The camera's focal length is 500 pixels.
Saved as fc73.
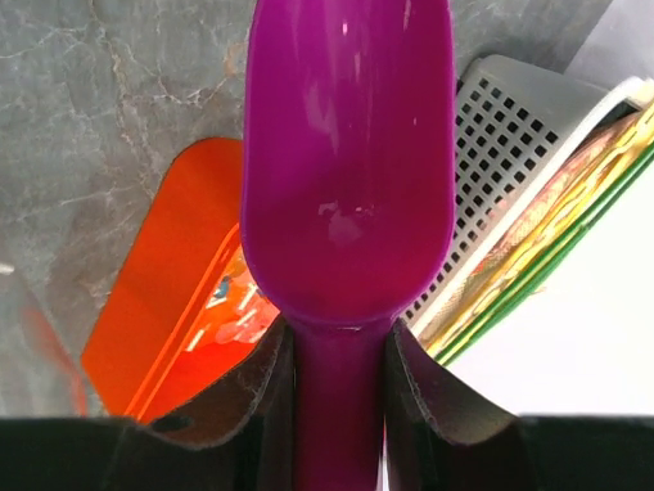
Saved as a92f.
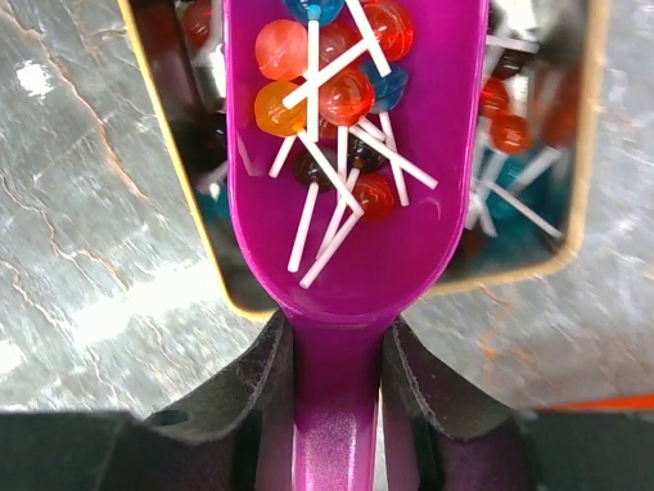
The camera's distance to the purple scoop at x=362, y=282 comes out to 4.7 inches.
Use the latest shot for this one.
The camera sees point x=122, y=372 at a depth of 9.0 inches.
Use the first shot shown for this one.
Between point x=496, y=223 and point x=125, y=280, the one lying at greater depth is point x=496, y=223.
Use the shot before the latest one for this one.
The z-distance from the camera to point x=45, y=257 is 9.4 inches.
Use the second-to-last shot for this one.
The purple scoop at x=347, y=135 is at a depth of 4.8 inches.
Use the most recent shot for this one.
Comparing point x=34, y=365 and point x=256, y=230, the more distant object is point x=34, y=365.
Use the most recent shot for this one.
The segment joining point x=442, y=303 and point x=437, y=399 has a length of 5.7 inches.
